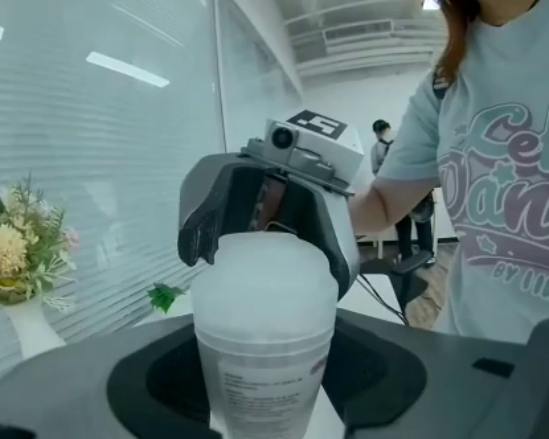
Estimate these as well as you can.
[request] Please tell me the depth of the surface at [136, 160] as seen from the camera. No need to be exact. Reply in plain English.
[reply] The camera is separated from the surface at [136, 160] by 18 inches.
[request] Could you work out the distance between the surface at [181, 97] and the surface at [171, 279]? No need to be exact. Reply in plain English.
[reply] The estimated distance from the surface at [171, 279] to the surface at [181, 97] is 24 inches.
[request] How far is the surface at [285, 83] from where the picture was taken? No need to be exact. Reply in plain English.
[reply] The surface at [285, 83] lies at roughly 75 inches from the camera.
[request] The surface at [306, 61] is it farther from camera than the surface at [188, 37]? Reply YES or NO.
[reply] YES
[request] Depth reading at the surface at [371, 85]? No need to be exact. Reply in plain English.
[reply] The surface at [371, 85] lies at roughly 96 inches from the camera.
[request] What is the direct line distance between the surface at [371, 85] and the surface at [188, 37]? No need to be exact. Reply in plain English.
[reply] The straight-line distance between the surface at [371, 85] and the surface at [188, 37] is 112 inches.
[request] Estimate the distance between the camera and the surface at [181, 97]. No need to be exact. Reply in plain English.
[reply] From the look of it, the surface at [181, 97] is 23 inches from the camera.
